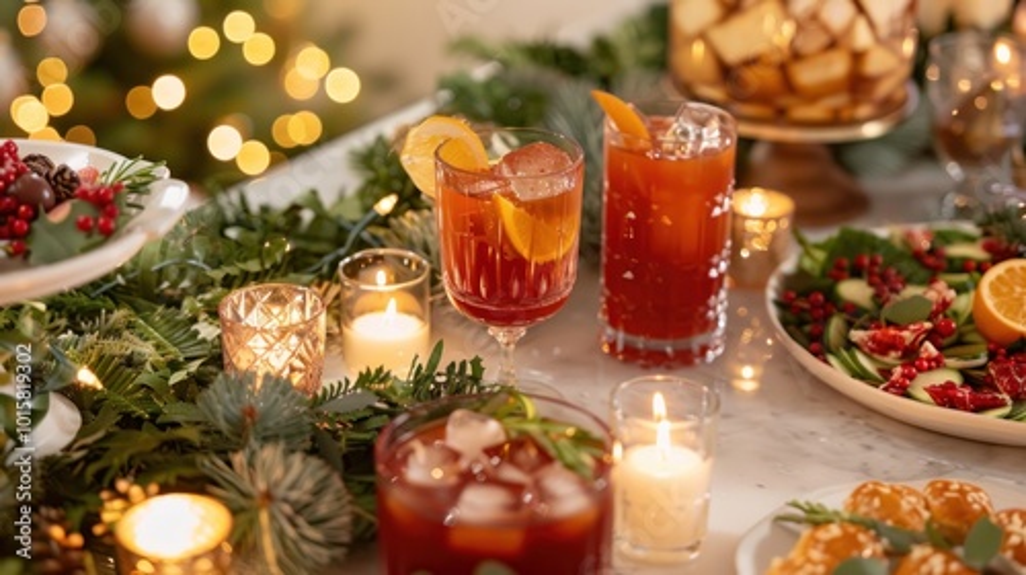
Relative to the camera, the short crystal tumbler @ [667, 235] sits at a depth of 119.7 cm.
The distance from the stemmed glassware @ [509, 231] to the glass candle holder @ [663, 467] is 15.6 cm.
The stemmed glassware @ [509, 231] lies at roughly 111.0 cm from the camera.
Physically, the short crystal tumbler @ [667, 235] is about 14.2 cm in length.
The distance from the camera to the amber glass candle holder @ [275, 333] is 110.4 cm.
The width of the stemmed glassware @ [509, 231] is 7.1 cm.
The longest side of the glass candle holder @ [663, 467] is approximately 8.7 cm.
